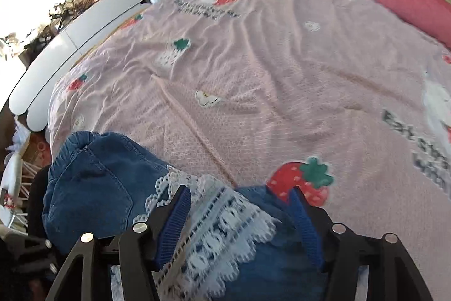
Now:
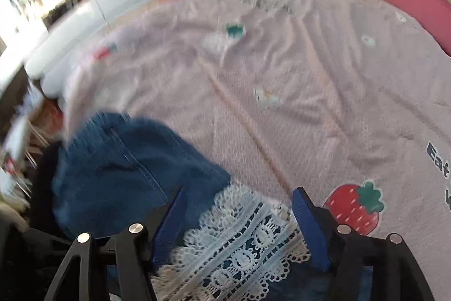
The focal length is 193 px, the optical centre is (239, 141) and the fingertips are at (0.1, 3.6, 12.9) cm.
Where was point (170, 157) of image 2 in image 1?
[128, 160]
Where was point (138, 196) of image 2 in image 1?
[108, 197]
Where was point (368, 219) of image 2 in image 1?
[315, 194]
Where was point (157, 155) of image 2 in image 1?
[119, 160]
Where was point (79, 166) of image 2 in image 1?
[61, 177]
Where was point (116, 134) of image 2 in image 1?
[87, 147]
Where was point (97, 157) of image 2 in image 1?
[74, 167]
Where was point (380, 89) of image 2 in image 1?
[322, 68]
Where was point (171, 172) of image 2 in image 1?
[129, 173]
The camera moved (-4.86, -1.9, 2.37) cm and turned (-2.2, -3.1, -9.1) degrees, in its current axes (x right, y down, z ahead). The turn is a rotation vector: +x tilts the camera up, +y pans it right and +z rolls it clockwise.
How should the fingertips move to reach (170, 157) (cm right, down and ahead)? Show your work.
Match in image 1: (128, 160)
Lens distortion: too large to triangulate
Estimated depth ≈ 16.9 cm
Right of the camera ≈ -6.3 cm
Down from the camera ≈ 1.4 cm
From the fingertips = (right, down, depth) − fingertips = (-6.3, 1.4, 16.9) − (0.1, 3.6, 12.9) = (-6.4, -2.2, 4.0) cm
Is that point where the fingertips would close? no
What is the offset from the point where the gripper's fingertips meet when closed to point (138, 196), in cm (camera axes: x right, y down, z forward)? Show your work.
Match in image 1: (108, 197)
Lens distortion: noticeable, but triangulation still works here
Without the rotation = (108, 197) rotated by (2.2, 3.1, 9.1) degrees = (117, 168)
Disparity in y = 168 − 196 = -28 px
Pixels from centre = 168 − 141 = 27 px
Depth = (focal length × move down − pixels from centre × move ahead) ÷ disparity = (193 × (-1.9) − 27 × 2.37) ÷ (-28) = (-366.7 − 63.99) ÷ (-28) = -430.69 ÷ (-28) = 15.4 cm
Right of the camera ≈ -9.3 cm
Down from the camera ≈ 5.0 cm
From the fingertips = (right, down, depth) − fingertips = (-9.3, 5.0, 15.4) − (0.1, 3.6, 12.9) = (-9.4, 1.4, 2.5) cm
Is that point where the fingertips would close? no
